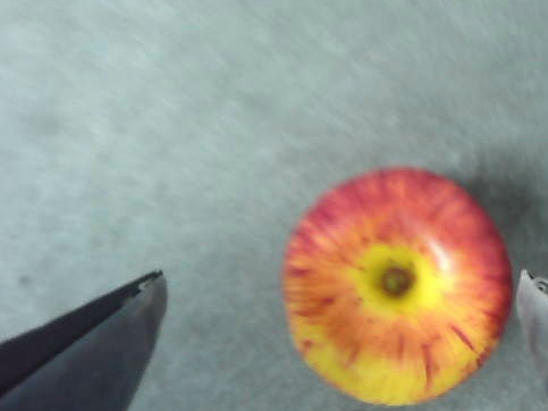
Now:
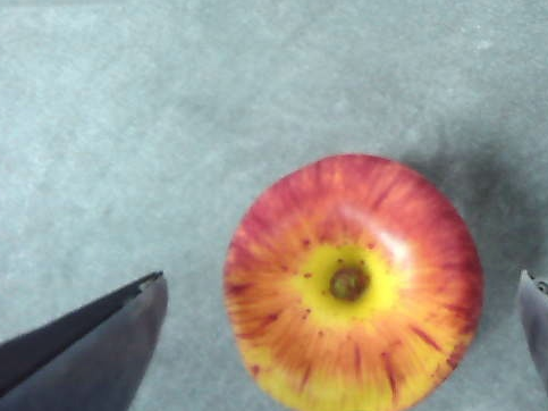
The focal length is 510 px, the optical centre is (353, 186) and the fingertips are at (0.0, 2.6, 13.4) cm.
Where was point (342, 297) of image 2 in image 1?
[390, 292]
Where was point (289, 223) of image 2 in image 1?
[353, 221]
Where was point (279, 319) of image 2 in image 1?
[335, 303]
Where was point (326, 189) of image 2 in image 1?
[389, 196]
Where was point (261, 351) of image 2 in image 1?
[316, 328]
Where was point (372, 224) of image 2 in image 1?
[426, 232]
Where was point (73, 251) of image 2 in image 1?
[124, 220]
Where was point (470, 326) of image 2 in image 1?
[499, 332]
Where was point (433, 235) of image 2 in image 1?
[479, 249]
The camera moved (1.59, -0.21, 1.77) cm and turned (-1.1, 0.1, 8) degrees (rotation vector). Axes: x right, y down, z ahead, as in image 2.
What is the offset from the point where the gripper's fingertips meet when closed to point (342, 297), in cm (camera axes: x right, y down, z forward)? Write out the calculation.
Match in image 1: (390, 292)
Lens distortion: small
Without the rotation = (390, 292) rotated by (1.1, -0.1, -8) degrees = (403, 276)
Shift in x = 403 - 342 = 61 px
Pixels from centre = 403 - 353 = 50 px
Depth = (focal length · move right - pixels from centre · move ahead) / shift = (510 · 1.59 - 50 · 1.77) / 61 = (810.9 - 88.5) / 61 = 722.4 / 61 = 11.8 cm
Right of the camera = (x - centre x) · depth / focal length = (342 - 353) · 11.8 / 510 = -0.3 cm
Down from the camera = (y - centre y) · depth / focal length = (297 - 186) · 11.8 / 510 = 2.6 cm
Offset = (right, down, depth) - fingertips = (-0.3, 2.6, 11.8) - (0.0, 2.6, 13.4) = (-0.3, 0.0, -1.6) cm
Between the fingers? yes
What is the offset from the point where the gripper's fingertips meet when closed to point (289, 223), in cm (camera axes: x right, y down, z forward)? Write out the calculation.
Match in image 1: (353, 221)
Lens distortion: small
Without the rotation = (353, 221) rotated by (1.1, -0.1, -8) degrees = (356, 211)
Shift in x = 356 - 289 = 67 px
Pixels from centre = 356 - 353 = 3 px
Depth = (focal length · move right - pixels from centre · move ahead) / shift = (510 · 1.59 - 3 · 1.77) / 67 = (810.9 - 5.31) / 67 = 805.59 / 67 = 12.0 cm
Right of the camera = (x - centre x) · depth / focal length = (289 - 353) · 12.0 / 510 = -1.5 cm
Down from the camera = (y - centre y) · depth / focal length = (223 - 186) · 12.0 / 510 = 0.9 cm
Offset = (right, down, depth) - fingertips = (-1.5, 0.9, 12.0) - (0.0, 2.6, 13.4) = (-1.5, -1.7, -1.4) cm
Between the fingers? no
